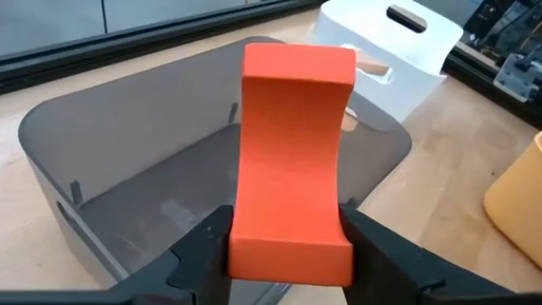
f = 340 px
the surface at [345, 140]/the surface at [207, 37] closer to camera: the surface at [345, 140]
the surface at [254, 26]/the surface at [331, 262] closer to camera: the surface at [331, 262]
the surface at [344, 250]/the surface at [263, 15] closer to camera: the surface at [344, 250]
